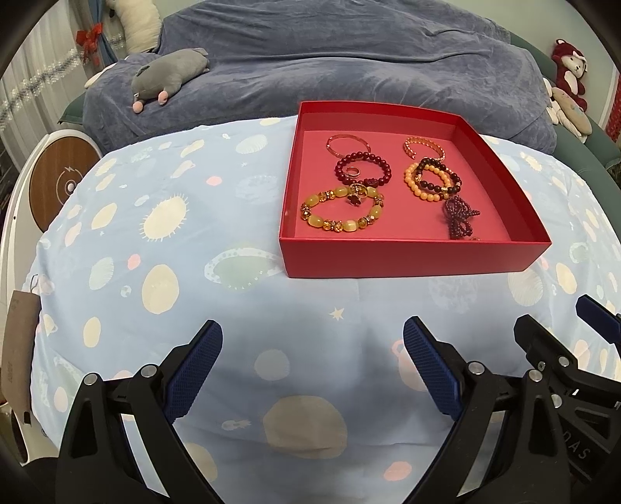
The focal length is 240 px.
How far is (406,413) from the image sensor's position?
4.83 inches

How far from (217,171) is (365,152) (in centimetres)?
18.1

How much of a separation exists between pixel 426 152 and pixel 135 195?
16.22 inches

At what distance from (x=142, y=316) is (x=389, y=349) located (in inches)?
8.02

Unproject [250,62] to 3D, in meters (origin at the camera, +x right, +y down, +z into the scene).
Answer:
(-0.294, -0.925, 0.863)

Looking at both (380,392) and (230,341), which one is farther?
(230,341)

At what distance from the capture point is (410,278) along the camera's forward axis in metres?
0.179

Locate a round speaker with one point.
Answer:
(62, 182)

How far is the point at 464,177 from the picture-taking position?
0.250 meters

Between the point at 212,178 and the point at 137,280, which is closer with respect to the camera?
the point at 137,280

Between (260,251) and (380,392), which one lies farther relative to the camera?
(260,251)

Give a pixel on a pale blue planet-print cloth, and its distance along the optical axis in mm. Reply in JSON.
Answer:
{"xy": [194, 271], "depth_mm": 191}

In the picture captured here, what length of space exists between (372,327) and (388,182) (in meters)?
0.161

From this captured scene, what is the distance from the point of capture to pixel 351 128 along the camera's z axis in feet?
1.006

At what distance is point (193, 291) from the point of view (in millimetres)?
180

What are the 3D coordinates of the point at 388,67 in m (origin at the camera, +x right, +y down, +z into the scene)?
(0.316, -0.752, 0.718)

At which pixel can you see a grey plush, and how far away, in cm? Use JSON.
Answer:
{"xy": [167, 76], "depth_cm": 62.3}

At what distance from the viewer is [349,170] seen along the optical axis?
10.15 inches

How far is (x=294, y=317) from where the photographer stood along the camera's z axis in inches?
6.56

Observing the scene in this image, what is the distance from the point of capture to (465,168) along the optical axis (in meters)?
0.261
